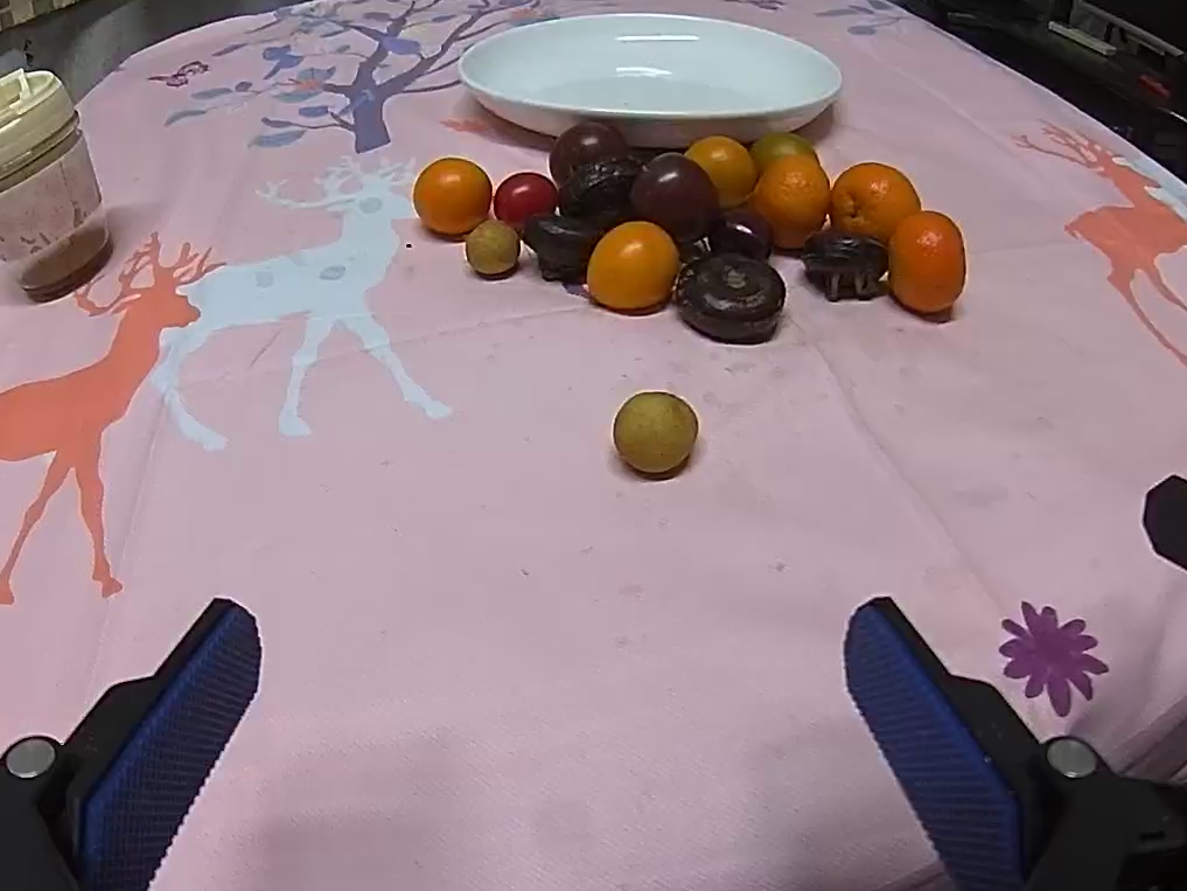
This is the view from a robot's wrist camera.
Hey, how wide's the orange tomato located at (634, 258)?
35 mm.
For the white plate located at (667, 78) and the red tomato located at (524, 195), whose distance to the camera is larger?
The white plate.
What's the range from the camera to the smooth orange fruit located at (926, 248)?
258 mm.
